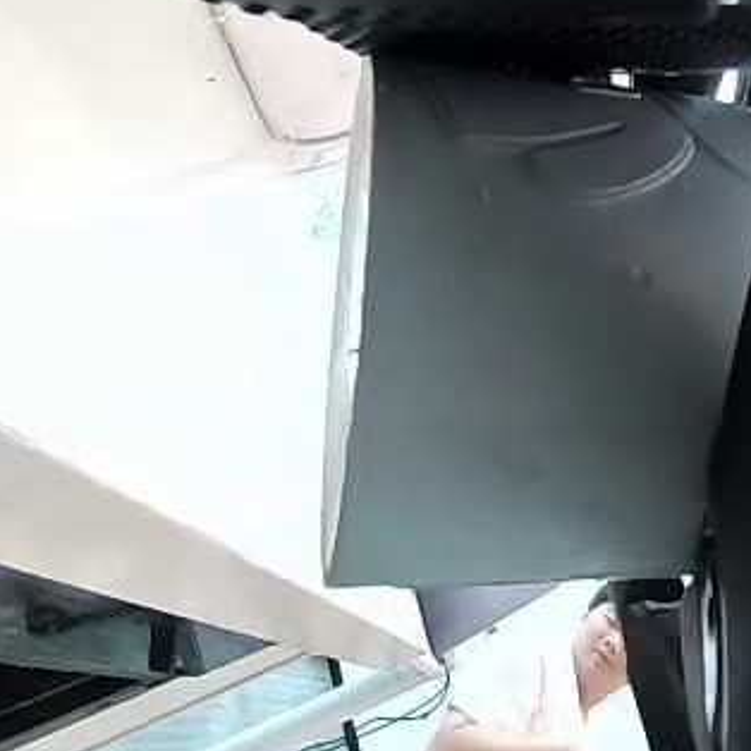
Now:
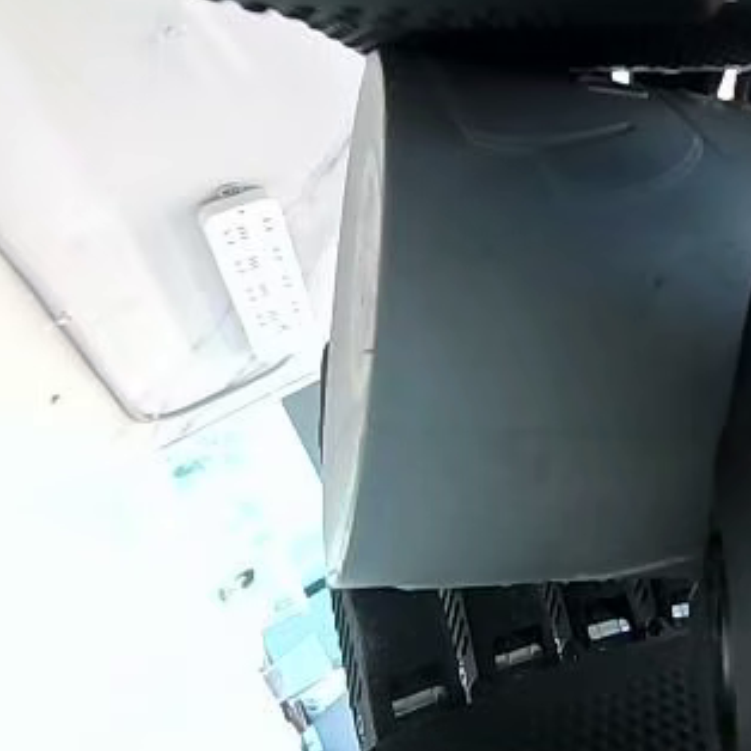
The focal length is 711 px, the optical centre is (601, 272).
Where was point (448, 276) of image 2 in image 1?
moved
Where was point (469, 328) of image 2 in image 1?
moved
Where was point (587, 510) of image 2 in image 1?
moved
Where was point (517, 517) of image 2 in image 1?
moved
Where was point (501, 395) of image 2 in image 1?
moved
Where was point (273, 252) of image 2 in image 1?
out of view
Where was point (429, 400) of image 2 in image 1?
moved
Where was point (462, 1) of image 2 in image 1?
on the gripper
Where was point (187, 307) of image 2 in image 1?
hidden
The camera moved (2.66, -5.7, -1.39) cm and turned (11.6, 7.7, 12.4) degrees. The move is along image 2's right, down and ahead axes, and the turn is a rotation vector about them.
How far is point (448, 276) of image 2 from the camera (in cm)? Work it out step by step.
In image 1: it moved, so can't triangulate
Depth ≈ 7.2 cm
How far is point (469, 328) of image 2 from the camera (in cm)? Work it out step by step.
In image 1: it moved, so can't triangulate
Depth ≈ 7.2 cm
